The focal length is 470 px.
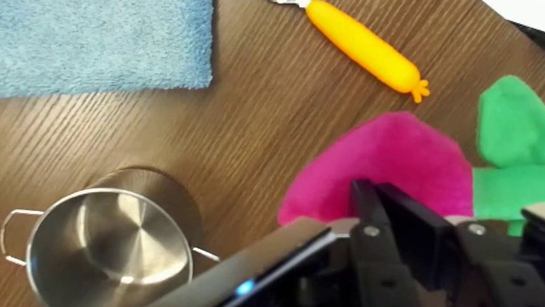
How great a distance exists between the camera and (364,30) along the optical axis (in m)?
0.31

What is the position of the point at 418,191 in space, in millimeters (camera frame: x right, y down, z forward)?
(53, 14, 166)

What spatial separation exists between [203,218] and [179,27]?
0.441ft

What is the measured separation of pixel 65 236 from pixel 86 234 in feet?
0.07

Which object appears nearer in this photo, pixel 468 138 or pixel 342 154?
pixel 342 154

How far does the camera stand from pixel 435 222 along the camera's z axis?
0.13m

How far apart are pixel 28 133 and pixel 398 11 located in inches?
10.45

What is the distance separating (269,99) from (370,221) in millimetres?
208

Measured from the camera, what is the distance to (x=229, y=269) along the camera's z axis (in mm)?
106

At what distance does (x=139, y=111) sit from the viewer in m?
0.33

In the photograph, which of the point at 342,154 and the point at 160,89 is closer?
the point at 342,154

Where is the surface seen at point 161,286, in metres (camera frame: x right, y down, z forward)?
(-0.078, 0.094, 0.333)

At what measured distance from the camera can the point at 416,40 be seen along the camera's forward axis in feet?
1.02

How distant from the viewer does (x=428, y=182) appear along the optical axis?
0.17m

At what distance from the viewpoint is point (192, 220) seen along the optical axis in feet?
1.04

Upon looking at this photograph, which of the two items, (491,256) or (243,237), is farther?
(243,237)

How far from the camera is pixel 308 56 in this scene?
317mm

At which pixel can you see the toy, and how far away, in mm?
(399, 154), 166 mm
